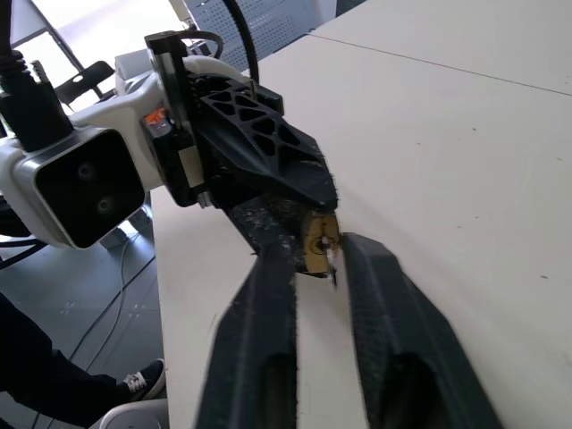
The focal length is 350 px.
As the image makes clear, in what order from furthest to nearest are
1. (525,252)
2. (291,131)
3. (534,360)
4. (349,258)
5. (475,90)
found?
(475,90), (525,252), (534,360), (291,131), (349,258)

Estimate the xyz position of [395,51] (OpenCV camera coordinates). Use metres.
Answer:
(0.156, -0.222, 0.477)

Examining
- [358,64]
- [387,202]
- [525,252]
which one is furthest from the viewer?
[358,64]

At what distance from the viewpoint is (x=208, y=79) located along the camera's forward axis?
0.15 meters

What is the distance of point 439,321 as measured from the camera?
0.07m

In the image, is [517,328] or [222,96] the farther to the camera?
[517,328]

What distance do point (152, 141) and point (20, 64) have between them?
5.3cm

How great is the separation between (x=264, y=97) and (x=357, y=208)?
15.6cm

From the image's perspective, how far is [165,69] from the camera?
0.432ft

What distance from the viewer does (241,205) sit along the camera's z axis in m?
0.16

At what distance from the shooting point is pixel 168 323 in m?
0.29

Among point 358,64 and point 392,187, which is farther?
point 358,64

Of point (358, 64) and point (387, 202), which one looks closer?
point (387, 202)

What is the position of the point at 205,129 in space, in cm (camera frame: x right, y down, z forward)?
(-3.0, -3.4, 13.9)

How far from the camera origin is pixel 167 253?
359mm

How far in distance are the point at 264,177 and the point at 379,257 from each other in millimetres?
47

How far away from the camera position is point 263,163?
4.44 inches

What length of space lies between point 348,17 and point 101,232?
67.3 cm

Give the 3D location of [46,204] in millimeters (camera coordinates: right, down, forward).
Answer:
(-90, -4, 133)

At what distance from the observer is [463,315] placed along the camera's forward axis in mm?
196

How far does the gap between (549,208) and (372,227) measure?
112 mm

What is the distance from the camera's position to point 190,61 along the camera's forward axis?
0.16m

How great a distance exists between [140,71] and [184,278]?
7.28 inches
